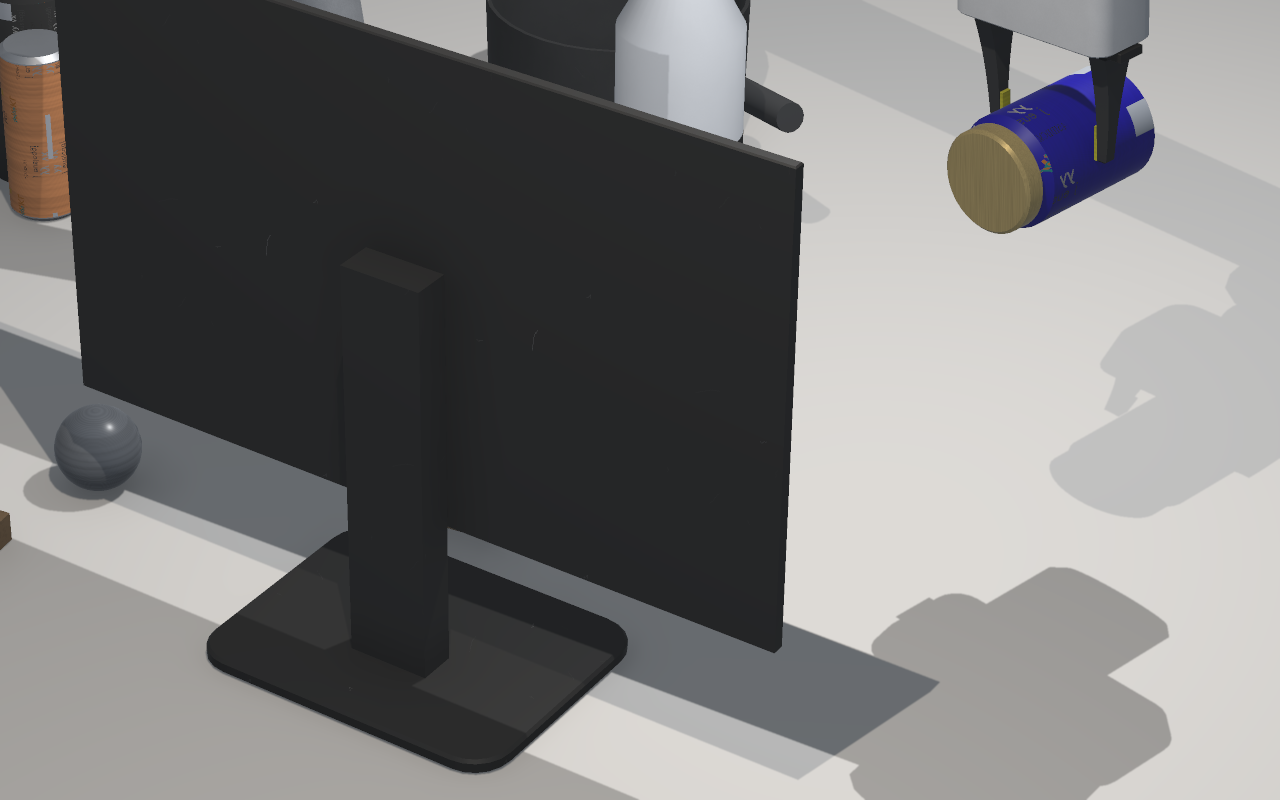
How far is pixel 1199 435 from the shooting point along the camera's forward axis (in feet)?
8.235

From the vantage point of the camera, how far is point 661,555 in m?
2.128

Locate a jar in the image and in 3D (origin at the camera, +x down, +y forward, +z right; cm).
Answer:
[1044, 154], at (-14.2, 216.0, 23.4)

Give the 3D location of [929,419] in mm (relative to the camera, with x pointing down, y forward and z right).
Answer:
(13, 2521, 196)

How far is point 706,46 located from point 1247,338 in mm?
454

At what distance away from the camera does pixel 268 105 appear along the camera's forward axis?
2140 mm

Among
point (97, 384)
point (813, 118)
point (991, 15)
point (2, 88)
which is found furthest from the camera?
point (813, 118)

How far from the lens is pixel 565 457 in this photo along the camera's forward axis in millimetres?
2136

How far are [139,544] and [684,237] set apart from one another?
536mm

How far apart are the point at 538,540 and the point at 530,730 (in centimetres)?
11.7

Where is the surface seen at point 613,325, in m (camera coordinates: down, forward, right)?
(-0.041, 2.069, -0.015)

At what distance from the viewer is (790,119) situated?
259.8cm

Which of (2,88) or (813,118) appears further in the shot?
(813,118)

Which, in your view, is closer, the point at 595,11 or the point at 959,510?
the point at 959,510

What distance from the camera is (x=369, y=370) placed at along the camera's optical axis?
7.067 ft

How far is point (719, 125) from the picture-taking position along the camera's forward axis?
2500 millimetres

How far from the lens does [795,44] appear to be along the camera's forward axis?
2991 millimetres

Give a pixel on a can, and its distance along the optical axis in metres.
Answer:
(34, 125), 2.683 metres

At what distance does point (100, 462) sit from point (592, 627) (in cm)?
34.8
